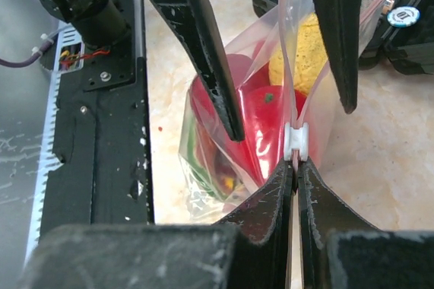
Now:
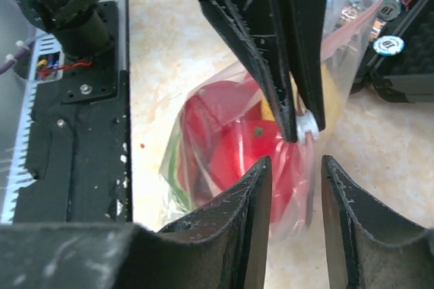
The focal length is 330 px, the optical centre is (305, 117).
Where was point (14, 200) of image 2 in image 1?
[44, 182]
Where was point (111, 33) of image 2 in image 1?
[127, 21]
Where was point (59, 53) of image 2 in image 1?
[80, 44]
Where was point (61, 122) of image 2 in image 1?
[83, 109]
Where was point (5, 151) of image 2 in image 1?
[35, 138]
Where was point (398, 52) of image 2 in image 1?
[413, 22]
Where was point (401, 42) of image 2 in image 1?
[417, 12]
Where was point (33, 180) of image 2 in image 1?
[61, 164]
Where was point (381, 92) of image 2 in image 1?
[397, 65]
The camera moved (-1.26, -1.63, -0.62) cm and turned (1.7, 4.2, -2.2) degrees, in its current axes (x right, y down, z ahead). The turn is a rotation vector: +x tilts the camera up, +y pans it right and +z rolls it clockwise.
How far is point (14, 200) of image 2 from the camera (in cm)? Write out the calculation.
Same point in image 1: (44, 182)
Lens distortion: too large to triangulate
Depth ≈ 36.4 cm
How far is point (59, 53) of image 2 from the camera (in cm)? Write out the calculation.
Same point in image 1: (80, 44)
Lens distortion: small
Without the rotation = (80, 44) rotated by (-1.7, -4.2, 2.2) degrees = (47, 41)
Parallax in x = 47 - 59 = -12 px
Pixels from centre = 47 - 305 = -258 px
Depth = (focal length · move right - pixels from centre · move ahead) / parallax = (330 · (-1.26) - (-258) · (-0.62)) / (-12) = (-415.8 - 159.96) / (-12) = -575.76 / (-12) = 48.0 cm
